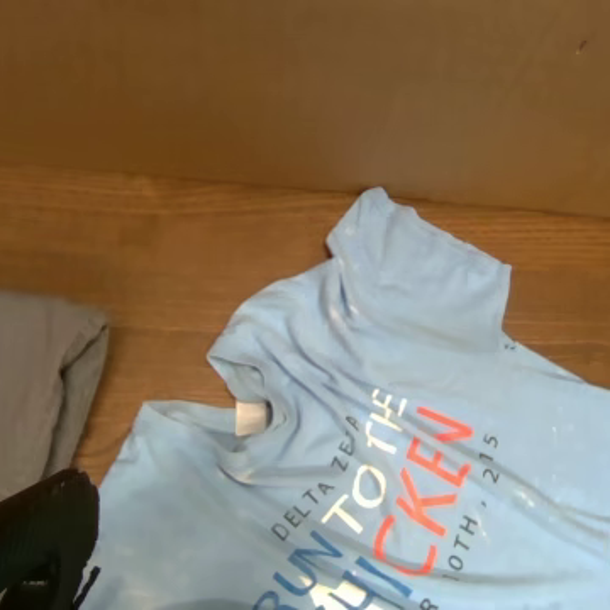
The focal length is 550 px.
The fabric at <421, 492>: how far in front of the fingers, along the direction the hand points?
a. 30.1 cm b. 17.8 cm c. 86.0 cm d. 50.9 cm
a
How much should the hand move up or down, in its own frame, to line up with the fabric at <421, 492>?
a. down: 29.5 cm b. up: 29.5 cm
a
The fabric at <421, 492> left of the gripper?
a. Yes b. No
b
